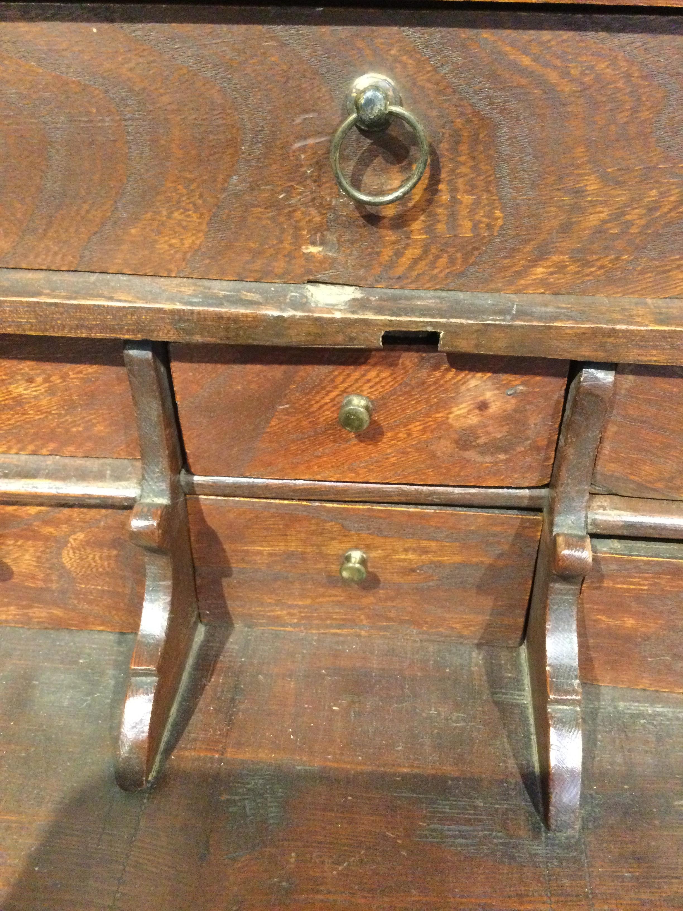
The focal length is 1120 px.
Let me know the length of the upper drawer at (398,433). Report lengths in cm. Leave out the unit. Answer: 18.4
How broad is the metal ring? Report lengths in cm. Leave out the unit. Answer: 4.1
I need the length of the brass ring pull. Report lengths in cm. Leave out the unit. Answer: 5.4
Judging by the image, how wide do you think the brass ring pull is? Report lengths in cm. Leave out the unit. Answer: 3.7
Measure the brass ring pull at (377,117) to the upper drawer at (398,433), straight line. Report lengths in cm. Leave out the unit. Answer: 16.2
